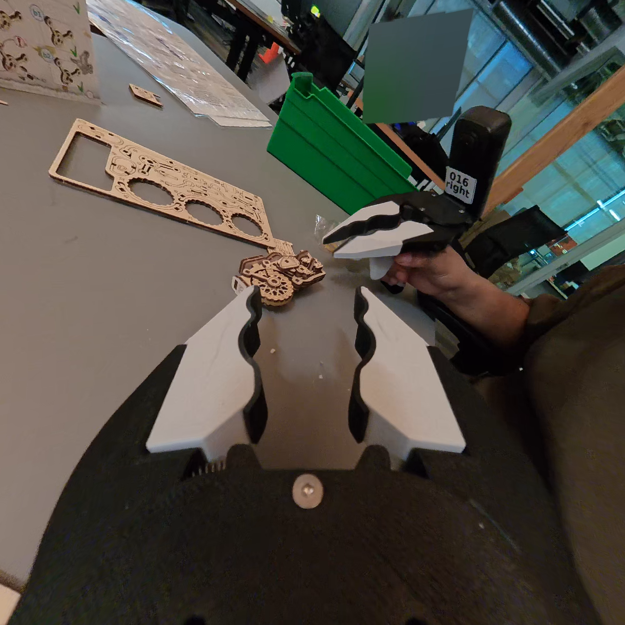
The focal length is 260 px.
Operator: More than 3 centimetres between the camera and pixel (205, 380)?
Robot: Yep
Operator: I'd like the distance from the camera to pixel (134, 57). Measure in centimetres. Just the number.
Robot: 33.6
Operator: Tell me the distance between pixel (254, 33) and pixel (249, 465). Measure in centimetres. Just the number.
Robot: 316.3
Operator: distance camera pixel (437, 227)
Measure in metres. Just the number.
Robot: 0.262
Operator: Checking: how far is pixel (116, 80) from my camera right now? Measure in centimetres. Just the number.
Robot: 28.2
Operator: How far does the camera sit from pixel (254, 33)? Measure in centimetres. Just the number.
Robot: 215.0
